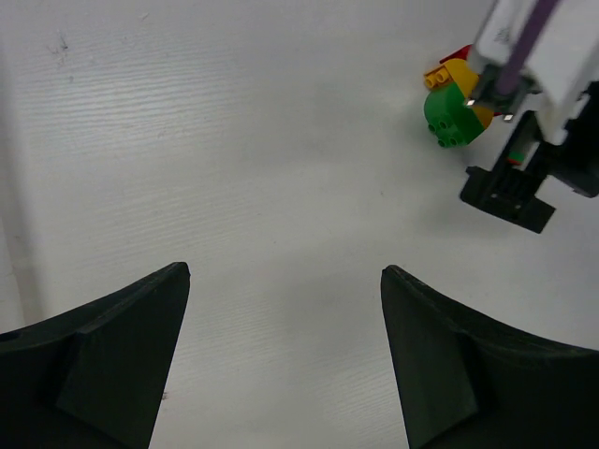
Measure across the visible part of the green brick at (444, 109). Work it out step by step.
Physical size ~ 5.2 cm
Edge pixels: (432, 91), (466, 143)
Apparent size = sqrt((466 - 432)**2 + (143 - 91)**2) = 62 px
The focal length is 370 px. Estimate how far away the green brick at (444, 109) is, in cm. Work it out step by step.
Distance from the camera = focal length * physical size / apparent size = 370 * 5.2 / 62 = 31.0 cm
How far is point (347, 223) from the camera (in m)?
0.311
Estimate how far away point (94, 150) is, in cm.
26.5
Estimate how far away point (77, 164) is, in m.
0.264
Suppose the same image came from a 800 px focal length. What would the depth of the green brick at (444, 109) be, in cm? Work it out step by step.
Distance from the camera = focal length * physical size / apparent size = 800 * 5.2 / 62 = 67.1 cm
